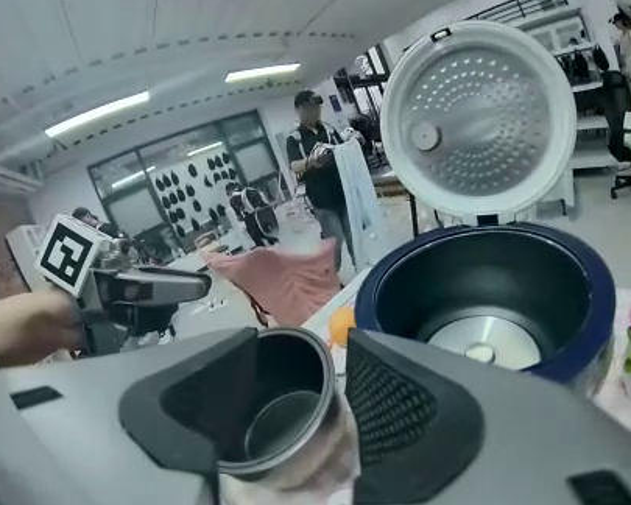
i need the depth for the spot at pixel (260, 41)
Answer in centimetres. 232.3 centimetres.
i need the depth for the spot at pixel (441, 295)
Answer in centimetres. 33.9 centimetres.
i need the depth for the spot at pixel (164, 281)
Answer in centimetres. 23.3 centimetres.
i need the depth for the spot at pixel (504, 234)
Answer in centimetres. 26.5 centimetres.
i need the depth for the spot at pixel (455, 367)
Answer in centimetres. 7.2 centimetres.
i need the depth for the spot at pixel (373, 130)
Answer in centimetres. 470.8 centimetres.
